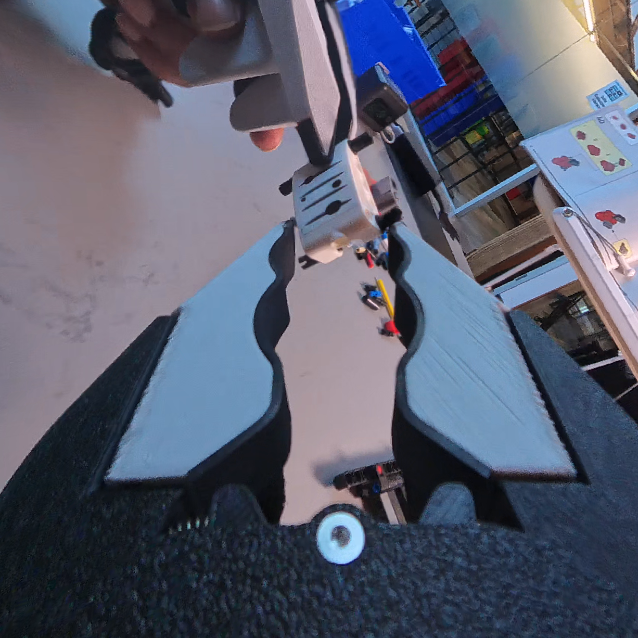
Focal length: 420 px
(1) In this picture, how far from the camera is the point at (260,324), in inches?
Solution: 3.7 in.
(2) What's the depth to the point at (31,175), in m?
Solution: 0.172 m.
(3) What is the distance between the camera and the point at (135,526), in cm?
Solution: 6.2 cm.
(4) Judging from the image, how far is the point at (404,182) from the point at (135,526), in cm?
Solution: 60.9 cm.
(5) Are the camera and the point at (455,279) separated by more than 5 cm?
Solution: Yes.
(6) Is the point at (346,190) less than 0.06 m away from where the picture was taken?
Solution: No.
